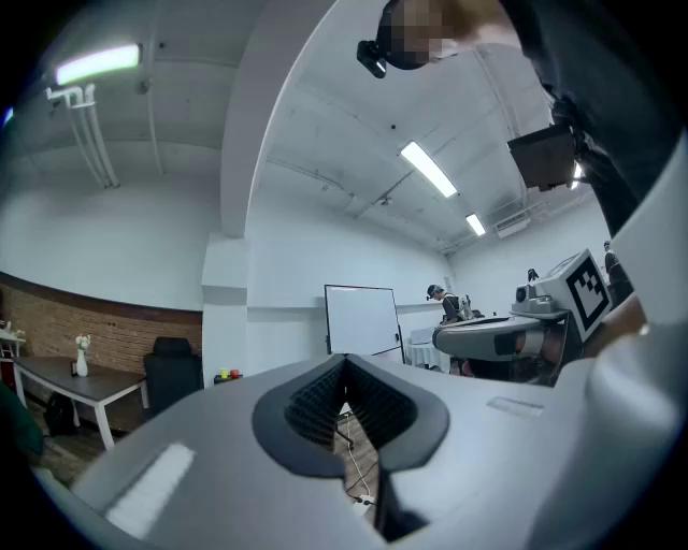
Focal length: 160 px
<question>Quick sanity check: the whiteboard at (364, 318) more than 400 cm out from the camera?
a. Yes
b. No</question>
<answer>b</answer>
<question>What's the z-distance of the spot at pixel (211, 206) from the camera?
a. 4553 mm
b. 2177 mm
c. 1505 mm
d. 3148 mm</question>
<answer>c</answer>
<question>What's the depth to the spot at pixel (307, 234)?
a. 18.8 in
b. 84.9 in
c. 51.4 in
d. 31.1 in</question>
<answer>b</answer>
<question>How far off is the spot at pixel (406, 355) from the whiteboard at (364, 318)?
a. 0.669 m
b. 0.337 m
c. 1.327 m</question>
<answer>c</answer>
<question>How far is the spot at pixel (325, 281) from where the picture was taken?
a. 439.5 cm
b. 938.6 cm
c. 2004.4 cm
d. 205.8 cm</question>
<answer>d</answer>
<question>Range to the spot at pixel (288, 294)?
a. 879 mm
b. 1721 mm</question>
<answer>b</answer>
